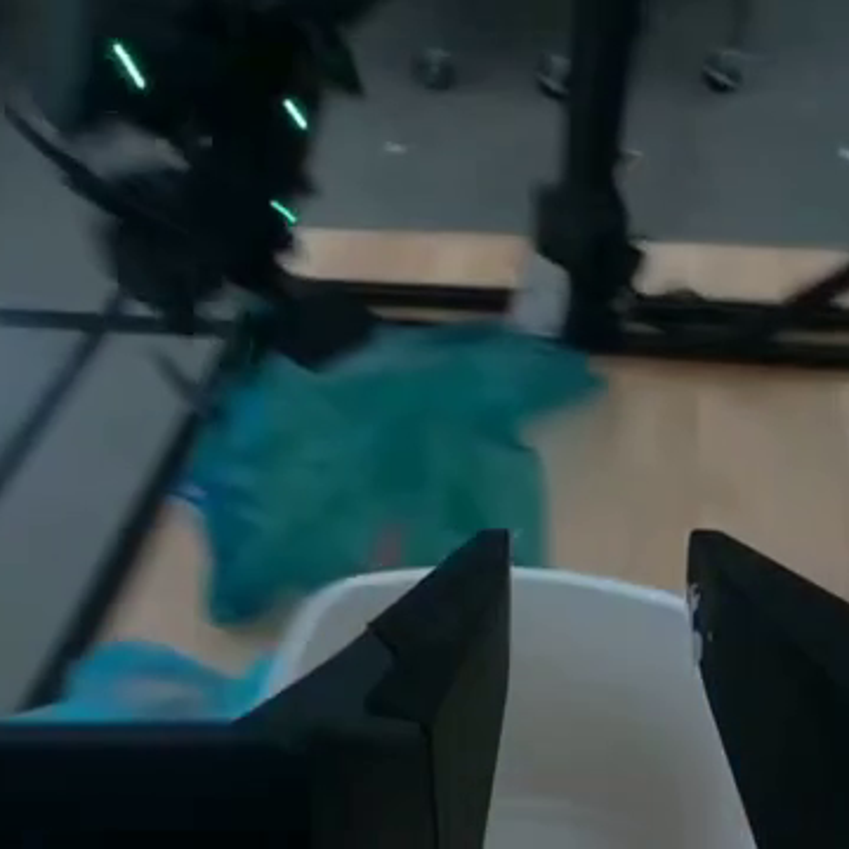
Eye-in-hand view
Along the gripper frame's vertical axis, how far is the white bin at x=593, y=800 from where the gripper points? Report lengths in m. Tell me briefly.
Go 0.313 m down.
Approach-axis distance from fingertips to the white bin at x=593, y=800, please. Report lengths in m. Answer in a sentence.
Measured along the approach axis, the fingertips are short of the white bin at x=593, y=800 by 0.261 m.
